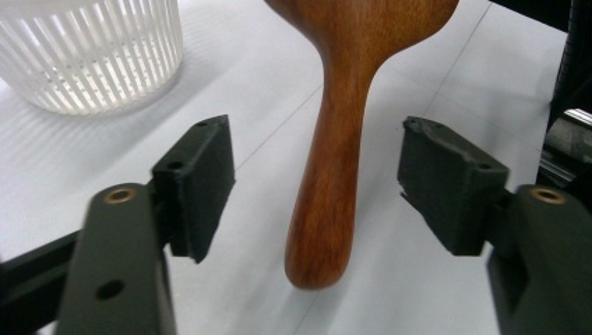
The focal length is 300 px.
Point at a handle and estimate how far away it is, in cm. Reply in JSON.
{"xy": [321, 226], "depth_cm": 11.9}
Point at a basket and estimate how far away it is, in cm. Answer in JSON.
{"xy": [91, 52], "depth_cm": 17.7}
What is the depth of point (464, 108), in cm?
29.6
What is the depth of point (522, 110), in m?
0.309
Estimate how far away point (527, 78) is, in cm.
34.1
